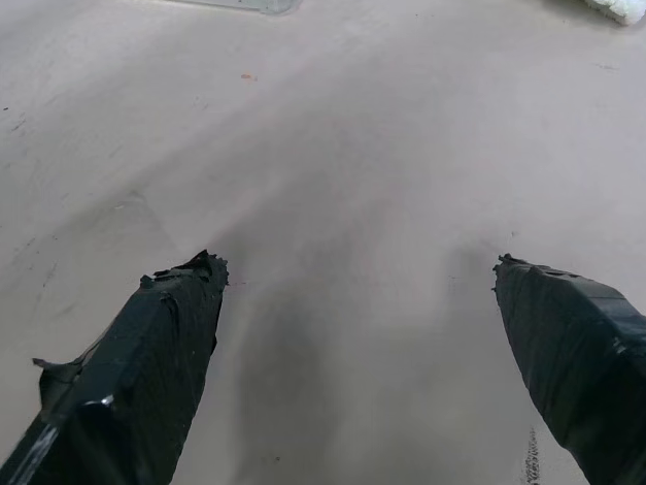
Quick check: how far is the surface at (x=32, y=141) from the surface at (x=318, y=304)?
About 13.1 centimeters, straight-line.

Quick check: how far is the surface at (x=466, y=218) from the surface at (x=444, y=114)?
About 4.5 centimeters, straight-line.

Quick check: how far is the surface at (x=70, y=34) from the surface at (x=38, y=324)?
About 14.8 centimeters, straight-line.

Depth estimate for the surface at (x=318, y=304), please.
Somewhere near 11.3 centimeters.

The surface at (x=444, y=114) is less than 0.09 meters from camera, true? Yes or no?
no

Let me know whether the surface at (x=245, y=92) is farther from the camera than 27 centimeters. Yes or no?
no

